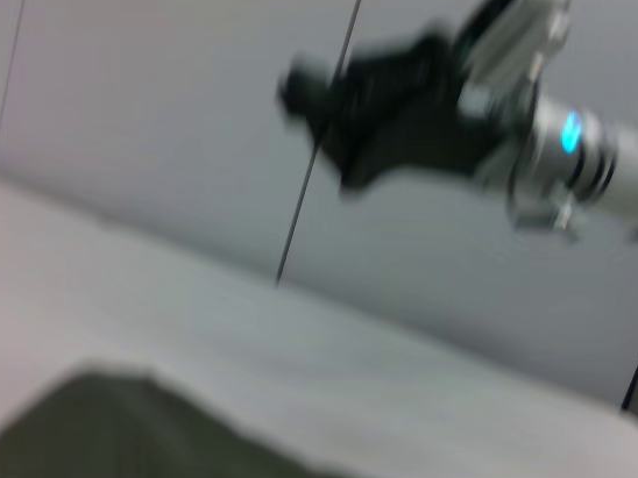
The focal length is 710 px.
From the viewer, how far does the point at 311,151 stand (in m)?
0.801

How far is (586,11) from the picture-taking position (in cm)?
72.5

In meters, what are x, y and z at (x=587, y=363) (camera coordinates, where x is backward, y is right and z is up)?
(-0.774, 0.288, -0.134)

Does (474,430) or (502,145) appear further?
(474,430)

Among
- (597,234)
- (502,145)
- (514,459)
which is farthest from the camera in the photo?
(597,234)

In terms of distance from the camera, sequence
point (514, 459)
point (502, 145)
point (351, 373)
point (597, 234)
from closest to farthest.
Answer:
1. point (502, 145)
2. point (514, 459)
3. point (351, 373)
4. point (597, 234)

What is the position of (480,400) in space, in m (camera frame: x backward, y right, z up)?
(-0.612, 0.138, -0.139)

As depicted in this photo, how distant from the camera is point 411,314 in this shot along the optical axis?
80.1 cm

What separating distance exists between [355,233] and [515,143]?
412mm

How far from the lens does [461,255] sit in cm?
78.2

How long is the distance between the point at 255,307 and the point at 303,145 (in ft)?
0.715

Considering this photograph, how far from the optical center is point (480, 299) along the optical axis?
78.5 cm

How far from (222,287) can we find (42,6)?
425 millimetres

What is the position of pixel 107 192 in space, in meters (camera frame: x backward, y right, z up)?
(-0.859, -0.257, 0.057)

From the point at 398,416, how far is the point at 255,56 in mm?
455

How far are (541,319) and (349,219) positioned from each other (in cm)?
23.4

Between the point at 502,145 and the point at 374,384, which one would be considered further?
the point at 374,384

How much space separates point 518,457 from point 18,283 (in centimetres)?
40.2

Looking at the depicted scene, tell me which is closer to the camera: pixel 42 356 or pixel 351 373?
pixel 42 356

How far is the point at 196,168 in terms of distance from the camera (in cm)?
83.1

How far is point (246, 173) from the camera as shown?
2.689ft

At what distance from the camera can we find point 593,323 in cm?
76.9

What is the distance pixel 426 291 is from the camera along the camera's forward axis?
0.795 metres
